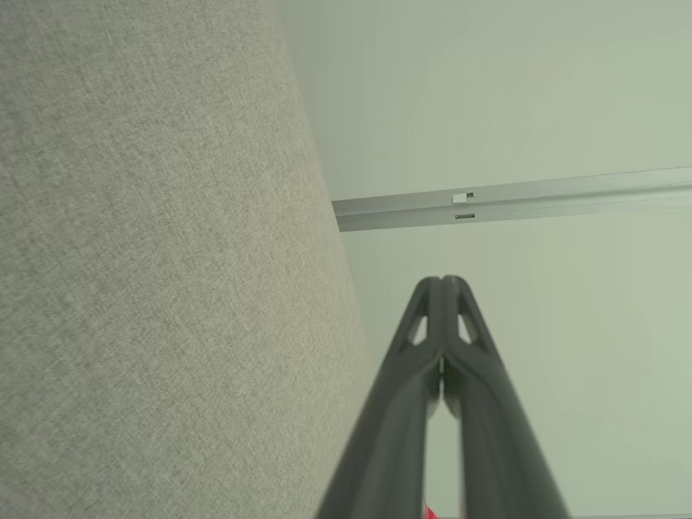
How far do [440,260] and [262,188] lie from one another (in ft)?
1.526

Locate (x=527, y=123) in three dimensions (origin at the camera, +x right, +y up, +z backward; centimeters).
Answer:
(24.1, 18.4, -53.9)

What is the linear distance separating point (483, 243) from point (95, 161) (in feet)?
1.885

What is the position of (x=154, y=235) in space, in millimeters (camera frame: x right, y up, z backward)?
(-80, 10, -196)

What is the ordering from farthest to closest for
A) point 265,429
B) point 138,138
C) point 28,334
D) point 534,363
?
1. point 534,363
2. point 265,429
3. point 138,138
4. point 28,334

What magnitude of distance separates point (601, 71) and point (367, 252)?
0.435m

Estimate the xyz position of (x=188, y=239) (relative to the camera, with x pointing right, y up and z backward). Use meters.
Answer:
(-0.073, 0.009, -0.216)

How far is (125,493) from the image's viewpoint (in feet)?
0.565

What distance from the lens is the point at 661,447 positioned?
72.5cm

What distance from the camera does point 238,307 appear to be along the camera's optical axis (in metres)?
0.248

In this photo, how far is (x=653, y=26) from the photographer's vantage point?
43.2cm

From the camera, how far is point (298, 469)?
29.3 cm

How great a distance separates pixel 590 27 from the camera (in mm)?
457

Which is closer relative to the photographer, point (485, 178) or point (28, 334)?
point (28, 334)

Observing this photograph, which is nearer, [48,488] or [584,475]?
[48,488]

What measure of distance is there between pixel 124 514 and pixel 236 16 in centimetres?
26.6

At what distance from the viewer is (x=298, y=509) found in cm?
28.8

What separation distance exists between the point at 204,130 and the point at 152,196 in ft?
0.180

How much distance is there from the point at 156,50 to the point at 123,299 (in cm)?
11.3

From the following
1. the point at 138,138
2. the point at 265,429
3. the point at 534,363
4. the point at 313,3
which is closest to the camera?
the point at 138,138

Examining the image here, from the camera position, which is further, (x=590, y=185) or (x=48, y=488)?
(x=590, y=185)

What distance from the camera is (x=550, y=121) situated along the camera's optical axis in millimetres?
528

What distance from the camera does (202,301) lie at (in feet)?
0.726
